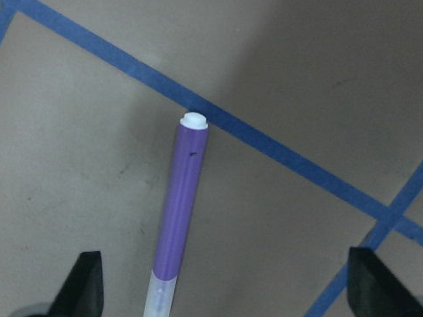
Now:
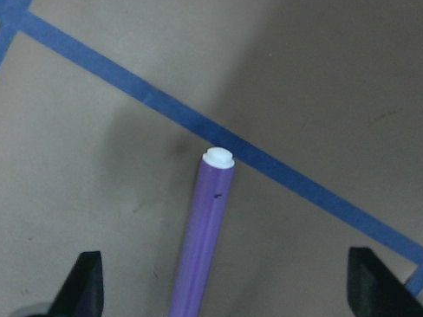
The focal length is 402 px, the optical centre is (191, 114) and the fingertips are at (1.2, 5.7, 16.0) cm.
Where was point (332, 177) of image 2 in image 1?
[296, 139]
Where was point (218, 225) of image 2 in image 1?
[195, 182]
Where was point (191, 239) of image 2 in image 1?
[172, 196]
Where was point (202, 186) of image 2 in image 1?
[180, 147]
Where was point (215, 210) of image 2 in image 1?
[191, 167]
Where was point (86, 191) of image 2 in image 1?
[78, 155]
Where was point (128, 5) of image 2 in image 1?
out of view
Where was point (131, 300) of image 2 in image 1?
[120, 255]
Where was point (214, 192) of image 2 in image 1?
[189, 150]
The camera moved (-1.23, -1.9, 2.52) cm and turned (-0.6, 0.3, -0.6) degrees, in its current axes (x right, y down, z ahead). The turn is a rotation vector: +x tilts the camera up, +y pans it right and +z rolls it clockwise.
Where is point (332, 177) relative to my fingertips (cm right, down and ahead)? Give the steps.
Same point in image 1: (296, 139)
Lens distortion: small
Corrected for the turn = (296, 139) rotated by (0.6, -0.3, 0.6) degrees = (293, 136)
Shift in y = 136 - 177 = -41 px
Pixels from centre = 136 - 114 = 22 px
Depth = (focal length * move down - pixels from centre * move ahead) / shift = (402 * (-1.9) - 22 * 2.52) / (-41) = (-763.8 - 55.44) / (-41) = -819.24 / (-41) = 20.0 cm
Right of the camera = (x - centre x) * depth / focal length = (332 - 191) * 20.0 / 402 = 7.0 cm
Down from the camera = (y - centre y) * depth / focal length = (177 - 114) * 20.0 / 402 = 3.1 cm
From the fingertips = (right, down, depth) - fingertips = (7.0, 3.1, 20.0) - (1.2, 5.7, 16.0) = (5.8, -2.6, 4.0) cm
Between the fingers? no
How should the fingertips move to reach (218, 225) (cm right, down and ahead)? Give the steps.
Same point in image 1: (195, 182)
Lens distortion: small
Corrected for the turn = (195, 182) rotated by (0.6, -0.3, 0.6) degrees = (192, 178)
Shift in y = 178 - 225 = -47 px
Pixels from centre = 178 - 114 = 64 px
Depth = (focal length * move down - pixels from centre * move ahead) / shift = (402 * (-1.9) - 64 * 2.52) / (-47) = (-763.8 - 161.28) / (-47) = -925.08 / (-47) = 19.7 cm
Right of the camera = (x - centre x) * depth / focal length = (218 - 191) * 19.7 / 402 = 1.3 cm
Down from the camera = (y - centre y) * depth / focal length = (225 - 114) * 19.7 / 402 = 5.4 cm
From the fingertips = (right, down, depth) - fingertips = (1.3, 5.4, 19.7) - (1.2, 5.7, 16.0) = (0.1, -0.3, 3.7) cm
Between the fingers? no
